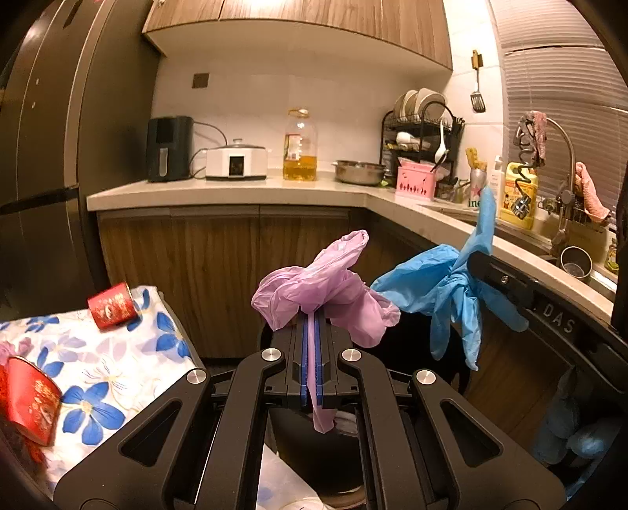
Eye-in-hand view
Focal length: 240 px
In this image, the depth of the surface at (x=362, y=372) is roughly 2.8 inches.
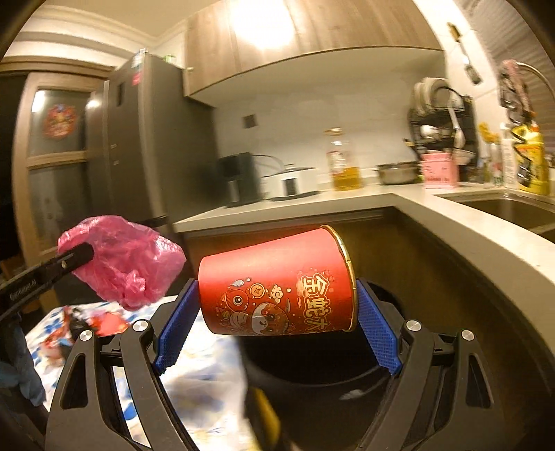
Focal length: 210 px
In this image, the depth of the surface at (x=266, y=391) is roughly 7.1 inches.
